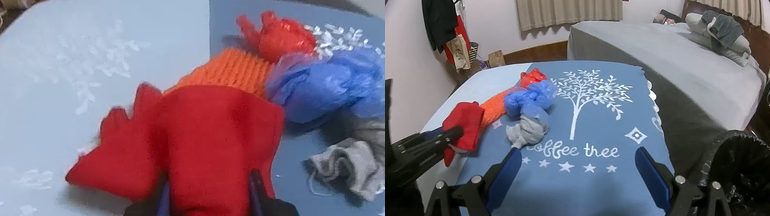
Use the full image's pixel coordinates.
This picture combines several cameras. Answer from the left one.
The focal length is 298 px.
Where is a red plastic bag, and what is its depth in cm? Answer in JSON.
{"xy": [280, 36], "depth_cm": 25.5}
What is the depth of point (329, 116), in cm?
20.3
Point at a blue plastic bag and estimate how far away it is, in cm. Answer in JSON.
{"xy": [331, 82], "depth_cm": 18.3}
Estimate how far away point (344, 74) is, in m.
0.186
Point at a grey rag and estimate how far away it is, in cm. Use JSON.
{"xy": [360, 155], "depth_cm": 16.7}
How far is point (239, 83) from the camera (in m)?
0.234
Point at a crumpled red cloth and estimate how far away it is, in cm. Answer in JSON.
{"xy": [210, 125], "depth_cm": 11.7}
